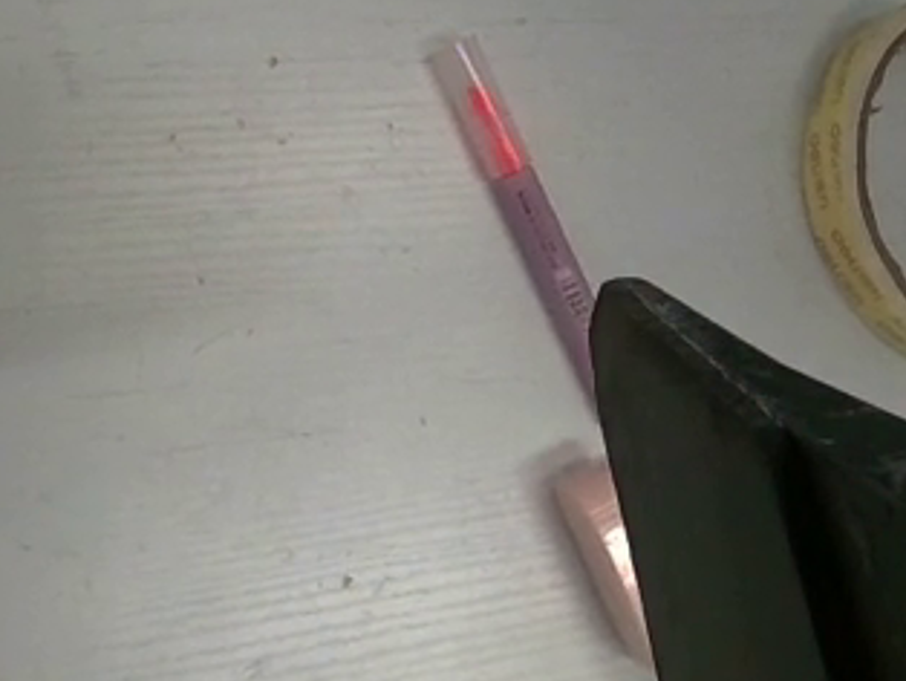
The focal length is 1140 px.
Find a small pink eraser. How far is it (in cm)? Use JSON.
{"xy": [587, 491], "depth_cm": 29.3}
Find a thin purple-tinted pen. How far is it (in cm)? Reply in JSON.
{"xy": [460, 62], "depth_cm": 31.1}
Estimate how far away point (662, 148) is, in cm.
32.5
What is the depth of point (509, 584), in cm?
30.3
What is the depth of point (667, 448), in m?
0.118
